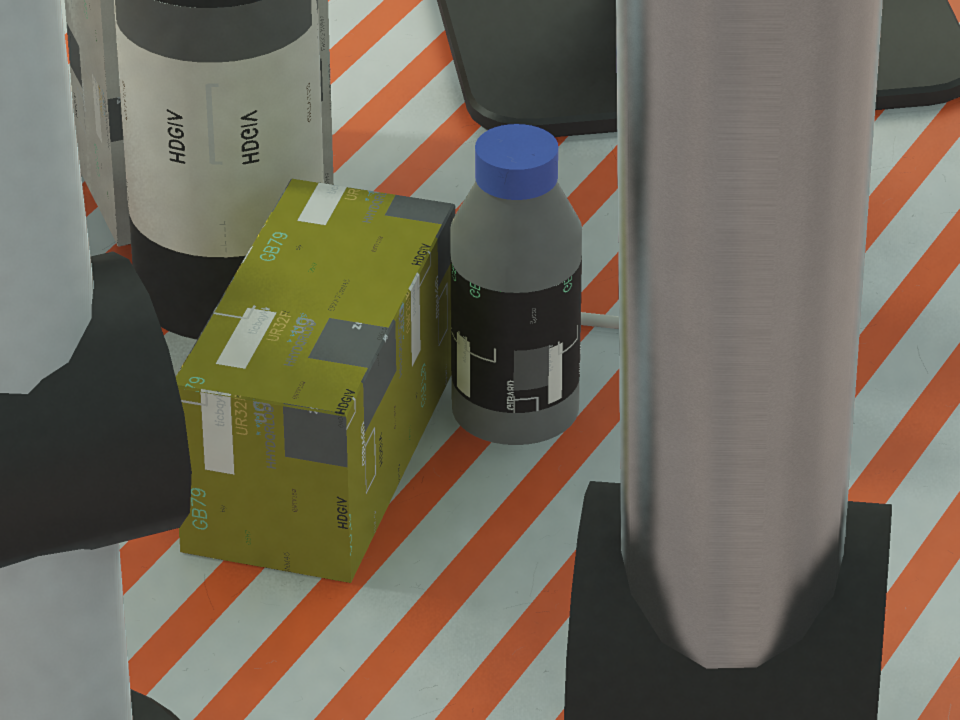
Compute the depth of the box located at (317, 379) in camera coordinates. Tell me briefly.
Answer:
About 130 cm from the camera.
Not the pixel distance, the real one: how far is the box located at (317, 379) from the bottle located at (516, 293)? Tell me briefly.
Answer:
Approximately 9 cm.
Could you figure out which of the spot at (583, 99) and the spot at (391, 293) is farther away? Tell me briefly.
Answer:
The spot at (583, 99) is deeper.
How much extra distance from the camera does the spot at (182, 663) have compared with the spot at (107, 392)? Tell me briefly.
Answer:
22 cm behind.
What depth does the camera see the bottle located at (516, 293) at? Tell me briefly.
Answer:
I'd estimate 135 cm.
